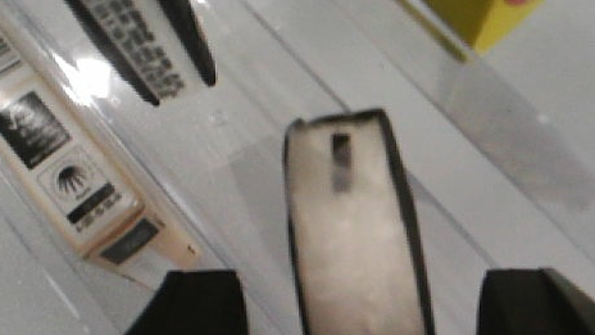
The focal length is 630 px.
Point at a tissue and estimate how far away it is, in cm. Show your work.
Location: (358, 254)
Edges: (293, 272), (422, 250)
Apparent span = √((422 - 293)² + (272 - 250)²) = 131 px
Physical span ≈ 2.5 cm
Depth = focal length · physical span / apparent span = 630 · 2.5 / 131 = 12.0 cm
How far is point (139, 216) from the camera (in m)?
0.187
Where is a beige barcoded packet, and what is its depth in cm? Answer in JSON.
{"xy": [51, 144], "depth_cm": 18.9}
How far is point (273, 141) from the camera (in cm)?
28.1
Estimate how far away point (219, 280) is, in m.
0.105
